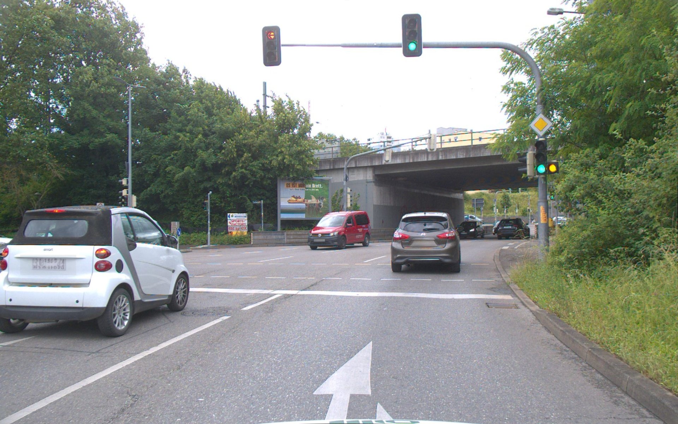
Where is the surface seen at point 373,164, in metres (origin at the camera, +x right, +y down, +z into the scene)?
(2.21, -3.25, 43.98)

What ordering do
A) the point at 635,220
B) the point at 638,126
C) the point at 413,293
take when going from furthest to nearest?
the point at 638,126, the point at 413,293, the point at 635,220

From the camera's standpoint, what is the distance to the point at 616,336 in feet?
19.1

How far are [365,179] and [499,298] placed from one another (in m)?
34.9

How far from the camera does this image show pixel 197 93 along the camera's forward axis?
140 ft

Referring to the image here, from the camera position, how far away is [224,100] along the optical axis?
42.9 metres

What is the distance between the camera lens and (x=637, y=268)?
8994 millimetres

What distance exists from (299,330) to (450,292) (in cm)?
438

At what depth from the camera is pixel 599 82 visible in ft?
41.0

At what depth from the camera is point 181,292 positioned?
29.0ft

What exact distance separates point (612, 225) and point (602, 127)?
4841 millimetres

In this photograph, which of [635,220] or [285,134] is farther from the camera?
[285,134]

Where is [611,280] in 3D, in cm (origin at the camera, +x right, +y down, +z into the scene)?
(416, 107, 891)

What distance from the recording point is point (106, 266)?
268 inches

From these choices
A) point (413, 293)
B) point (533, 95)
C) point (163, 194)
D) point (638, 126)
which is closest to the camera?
point (413, 293)

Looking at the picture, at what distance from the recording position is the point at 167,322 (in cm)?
793

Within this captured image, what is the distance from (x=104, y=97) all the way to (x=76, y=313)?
44224 mm

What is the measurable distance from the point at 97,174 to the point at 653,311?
44.6m

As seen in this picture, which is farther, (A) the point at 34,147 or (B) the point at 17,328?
(A) the point at 34,147

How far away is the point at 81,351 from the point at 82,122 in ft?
143

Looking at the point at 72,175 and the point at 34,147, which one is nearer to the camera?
the point at 34,147

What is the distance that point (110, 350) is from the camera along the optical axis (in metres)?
6.24

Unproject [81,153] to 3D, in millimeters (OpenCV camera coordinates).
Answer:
(-20794, -4186, 45134)
